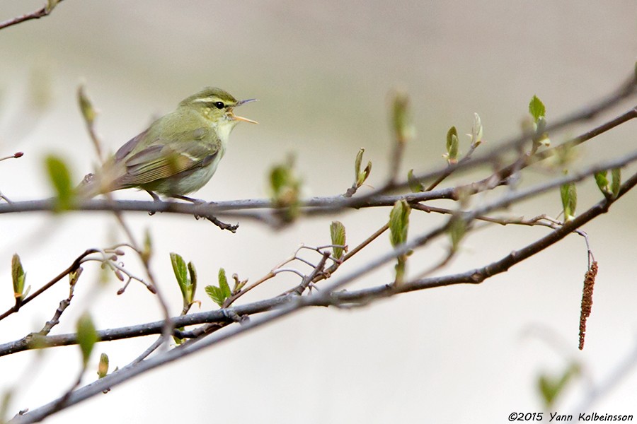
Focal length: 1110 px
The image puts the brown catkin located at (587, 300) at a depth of 55.9 cm.
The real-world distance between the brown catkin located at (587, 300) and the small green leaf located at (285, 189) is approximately 18.7 cm.
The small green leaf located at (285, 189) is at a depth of 46.0 cm.
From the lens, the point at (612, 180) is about 50.0 cm away.
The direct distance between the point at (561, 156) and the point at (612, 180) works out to 2.5 cm.
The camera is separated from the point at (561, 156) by 49.9 cm.
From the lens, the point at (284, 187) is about 46.0 cm away.
